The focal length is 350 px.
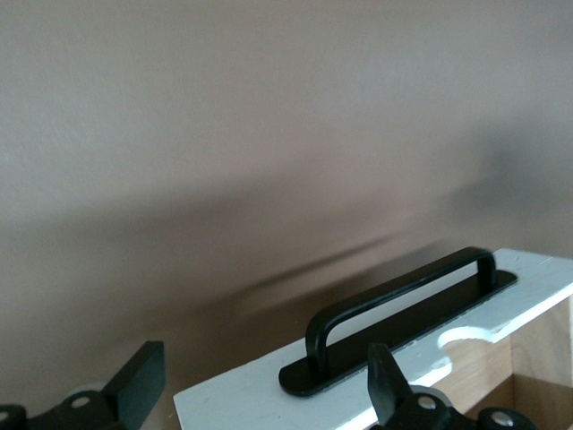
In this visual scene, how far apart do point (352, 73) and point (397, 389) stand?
1.071 feet

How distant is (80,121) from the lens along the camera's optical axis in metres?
0.25

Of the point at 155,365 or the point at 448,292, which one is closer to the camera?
the point at 155,365

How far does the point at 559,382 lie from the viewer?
32.2 cm

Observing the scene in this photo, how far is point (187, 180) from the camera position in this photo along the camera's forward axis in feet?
0.97

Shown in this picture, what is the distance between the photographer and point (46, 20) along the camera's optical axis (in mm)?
237

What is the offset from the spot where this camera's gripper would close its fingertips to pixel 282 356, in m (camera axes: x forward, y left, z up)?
(0.064, -0.006, -0.029)

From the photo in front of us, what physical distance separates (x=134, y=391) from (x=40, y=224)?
18.7cm

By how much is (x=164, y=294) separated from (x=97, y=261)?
0.199 ft

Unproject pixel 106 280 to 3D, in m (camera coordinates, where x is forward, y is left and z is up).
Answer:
(0.275, 0.146, -0.049)

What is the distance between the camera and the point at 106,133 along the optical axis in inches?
10.33

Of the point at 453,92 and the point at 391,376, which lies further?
the point at 453,92

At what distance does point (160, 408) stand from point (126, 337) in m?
0.08

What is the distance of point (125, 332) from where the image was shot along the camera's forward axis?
28.8 cm

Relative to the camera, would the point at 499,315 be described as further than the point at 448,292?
No

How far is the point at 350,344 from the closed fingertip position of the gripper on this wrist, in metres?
0.07

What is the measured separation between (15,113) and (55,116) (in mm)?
22

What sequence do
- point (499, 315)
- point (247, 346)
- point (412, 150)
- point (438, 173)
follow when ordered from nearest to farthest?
point (499, 315) → point (247, 346) → point (412, 150) → point (438, 173)

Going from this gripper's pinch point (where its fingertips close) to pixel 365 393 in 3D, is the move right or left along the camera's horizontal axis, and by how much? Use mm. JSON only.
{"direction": "right", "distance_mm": 52}

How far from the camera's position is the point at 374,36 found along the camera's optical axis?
370 mm

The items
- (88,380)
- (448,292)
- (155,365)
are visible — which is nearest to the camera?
(155,365)

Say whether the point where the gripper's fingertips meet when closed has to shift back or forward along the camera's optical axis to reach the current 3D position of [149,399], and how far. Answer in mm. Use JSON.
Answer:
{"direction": "back", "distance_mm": 29}

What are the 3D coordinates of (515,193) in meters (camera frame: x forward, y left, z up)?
(0.534, -0.351, 0.040)

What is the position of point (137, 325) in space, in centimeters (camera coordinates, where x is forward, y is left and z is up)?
(29.2, 12.9, -9.0)

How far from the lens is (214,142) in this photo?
30.3 centimetres

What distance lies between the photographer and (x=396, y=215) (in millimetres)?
418

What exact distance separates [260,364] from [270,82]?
0.789 feet
